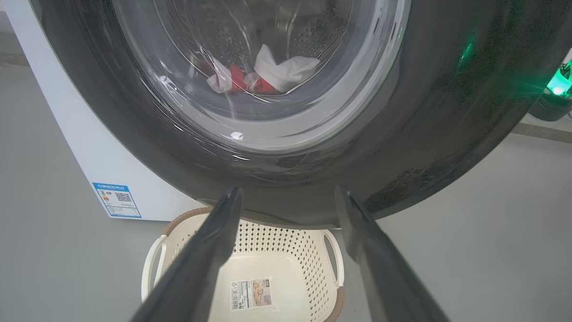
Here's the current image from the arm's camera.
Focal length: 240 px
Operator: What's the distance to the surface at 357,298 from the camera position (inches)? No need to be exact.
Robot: 19 in
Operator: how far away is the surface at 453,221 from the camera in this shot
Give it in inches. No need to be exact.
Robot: 27 in
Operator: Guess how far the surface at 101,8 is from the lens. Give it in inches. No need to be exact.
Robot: 10 in
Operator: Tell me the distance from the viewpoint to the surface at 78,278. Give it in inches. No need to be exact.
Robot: 18 in
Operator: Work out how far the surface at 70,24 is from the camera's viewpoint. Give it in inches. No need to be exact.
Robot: 9 in
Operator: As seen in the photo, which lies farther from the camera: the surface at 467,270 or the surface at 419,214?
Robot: the surface at 419,214
